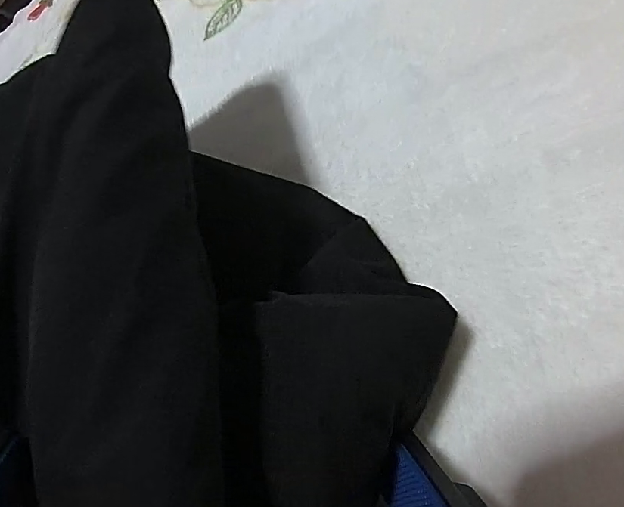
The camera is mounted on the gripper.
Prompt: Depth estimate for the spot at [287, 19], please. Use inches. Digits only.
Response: 8.4

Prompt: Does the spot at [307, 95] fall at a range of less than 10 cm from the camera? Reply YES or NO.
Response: NO

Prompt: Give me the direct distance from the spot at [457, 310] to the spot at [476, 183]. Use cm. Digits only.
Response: 3.9

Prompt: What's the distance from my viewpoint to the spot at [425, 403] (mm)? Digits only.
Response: 111

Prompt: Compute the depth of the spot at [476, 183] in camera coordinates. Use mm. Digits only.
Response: 133

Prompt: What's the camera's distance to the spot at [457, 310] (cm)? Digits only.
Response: 12.2

